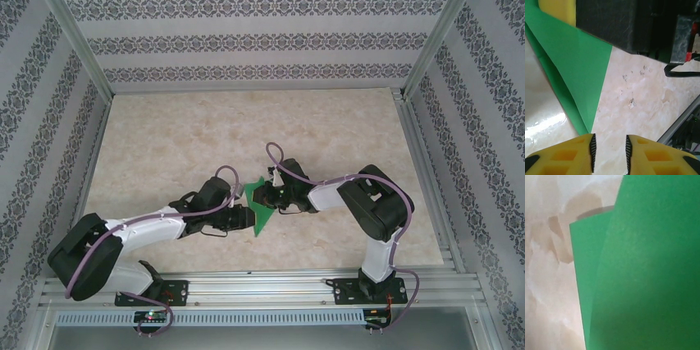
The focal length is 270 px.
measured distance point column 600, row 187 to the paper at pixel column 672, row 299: 4.9 centimetres
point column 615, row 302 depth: 8.2 centimetres
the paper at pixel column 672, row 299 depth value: 7.0 centimetres
